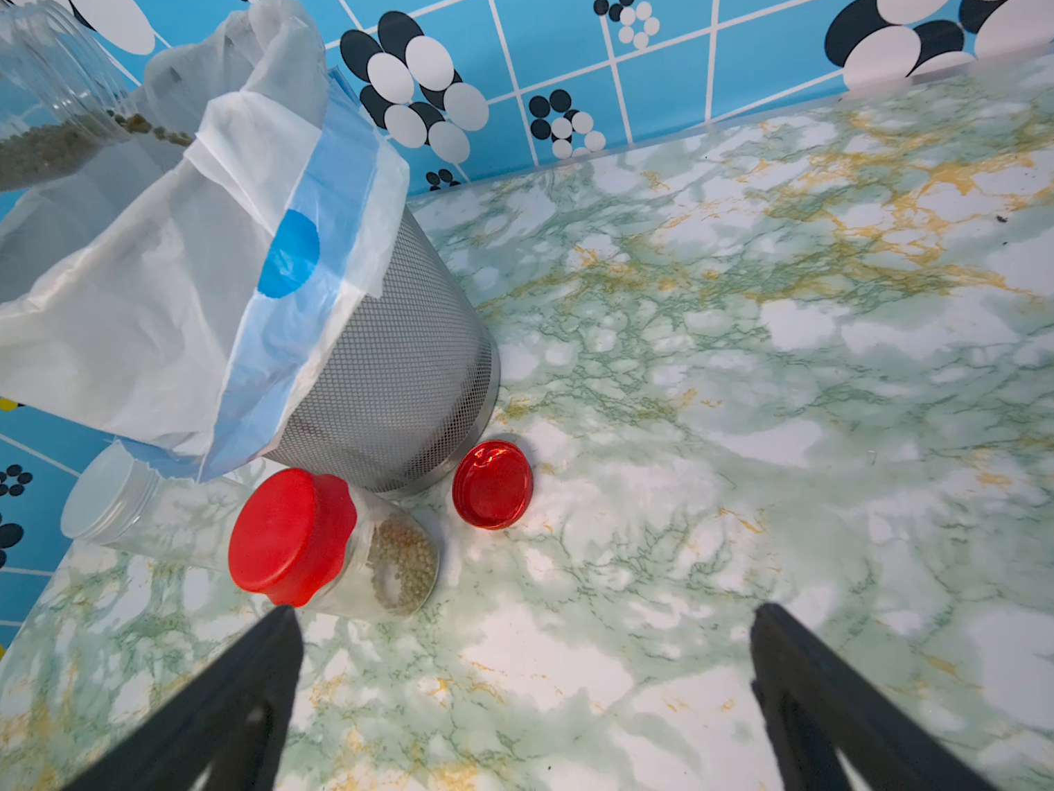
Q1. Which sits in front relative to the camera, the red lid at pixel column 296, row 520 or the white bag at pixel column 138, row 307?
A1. The white bag

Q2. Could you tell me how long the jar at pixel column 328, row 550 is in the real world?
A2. 5.4 inches

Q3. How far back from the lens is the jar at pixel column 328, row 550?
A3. 10.3 inches

